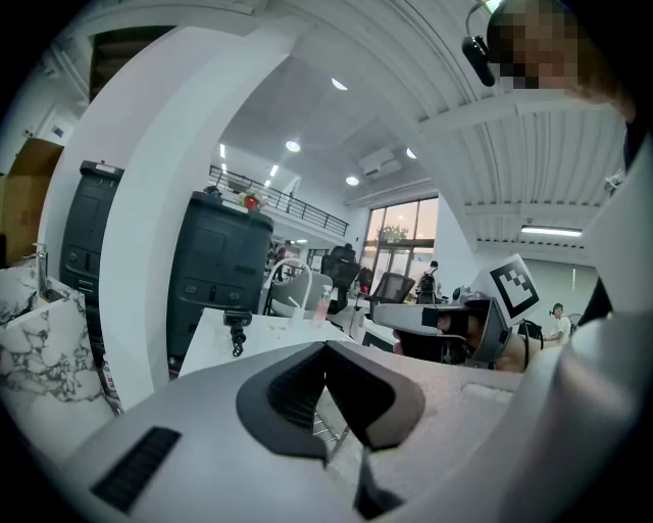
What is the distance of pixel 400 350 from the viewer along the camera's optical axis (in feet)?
0.55

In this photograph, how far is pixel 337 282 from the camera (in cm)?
195.2

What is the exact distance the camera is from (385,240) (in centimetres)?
631.6

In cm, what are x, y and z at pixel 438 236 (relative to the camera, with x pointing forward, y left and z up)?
(419.7, -350.2, 79.7)

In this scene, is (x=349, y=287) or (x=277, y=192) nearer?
(x=349, y=287)

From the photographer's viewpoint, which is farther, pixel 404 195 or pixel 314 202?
pixel 314 202

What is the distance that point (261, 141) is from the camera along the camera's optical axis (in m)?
4.35

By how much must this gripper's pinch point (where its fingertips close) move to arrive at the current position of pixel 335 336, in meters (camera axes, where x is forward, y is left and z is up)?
(0.692, -0.038, -0.361)

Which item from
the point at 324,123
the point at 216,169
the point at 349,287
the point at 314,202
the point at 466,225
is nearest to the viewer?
the point at 349,287

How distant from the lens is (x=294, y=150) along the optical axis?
480.0 centimetres

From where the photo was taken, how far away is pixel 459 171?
157.9cm

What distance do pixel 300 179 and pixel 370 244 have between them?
166.83 inches

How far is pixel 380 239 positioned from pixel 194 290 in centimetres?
671.7

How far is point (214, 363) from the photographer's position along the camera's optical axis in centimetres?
34.6

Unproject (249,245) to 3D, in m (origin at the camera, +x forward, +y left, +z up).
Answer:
(0.811, 0.436, 0.091)

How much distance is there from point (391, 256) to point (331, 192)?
398.9cm

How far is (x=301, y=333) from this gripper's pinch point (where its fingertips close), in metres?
0.73

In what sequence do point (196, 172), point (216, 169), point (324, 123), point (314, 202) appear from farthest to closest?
point (314, 202), point (216, 169), point (324, 123), point (196, 172)

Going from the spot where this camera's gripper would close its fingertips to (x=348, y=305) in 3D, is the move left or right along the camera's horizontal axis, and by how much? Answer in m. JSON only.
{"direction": "right", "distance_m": 0.327}

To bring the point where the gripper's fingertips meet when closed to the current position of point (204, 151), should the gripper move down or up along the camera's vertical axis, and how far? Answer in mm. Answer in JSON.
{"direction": "up", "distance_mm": 538}

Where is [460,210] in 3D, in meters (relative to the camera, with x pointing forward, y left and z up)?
(2.271, -2.506, 0.954)

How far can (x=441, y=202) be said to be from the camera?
13.779 ft

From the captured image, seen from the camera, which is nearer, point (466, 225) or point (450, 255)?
point (466, 225)

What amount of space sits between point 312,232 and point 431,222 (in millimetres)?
4755

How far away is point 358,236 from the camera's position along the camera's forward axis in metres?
7.21

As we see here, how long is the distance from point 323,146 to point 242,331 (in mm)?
5830

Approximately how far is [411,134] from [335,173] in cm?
509.0
